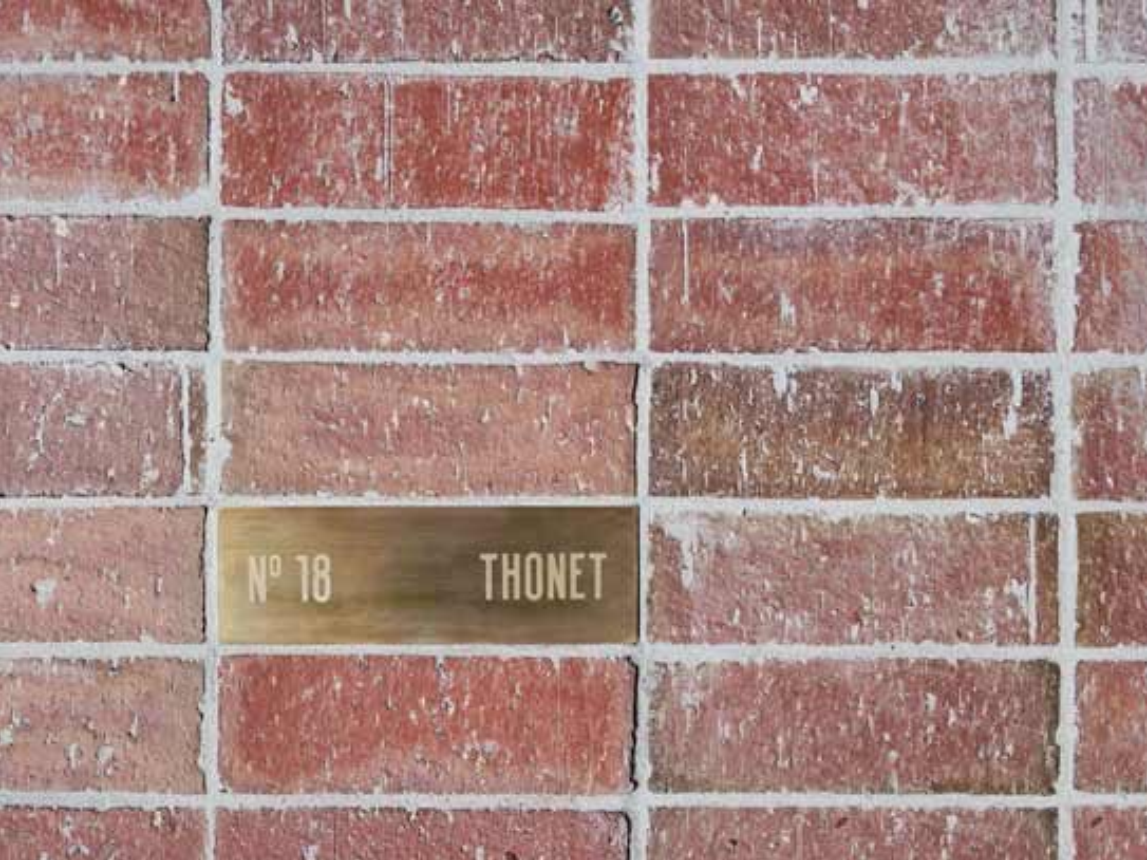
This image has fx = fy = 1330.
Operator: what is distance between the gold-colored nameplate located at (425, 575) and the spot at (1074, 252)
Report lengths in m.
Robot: 0.378 m
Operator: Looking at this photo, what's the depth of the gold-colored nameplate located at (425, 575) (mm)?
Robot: 693 mm
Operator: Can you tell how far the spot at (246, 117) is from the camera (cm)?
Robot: 69.7 cm
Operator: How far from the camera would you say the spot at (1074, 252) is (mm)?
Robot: 696 mm
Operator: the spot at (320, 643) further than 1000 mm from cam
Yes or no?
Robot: No
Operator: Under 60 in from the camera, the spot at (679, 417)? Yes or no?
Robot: Yes
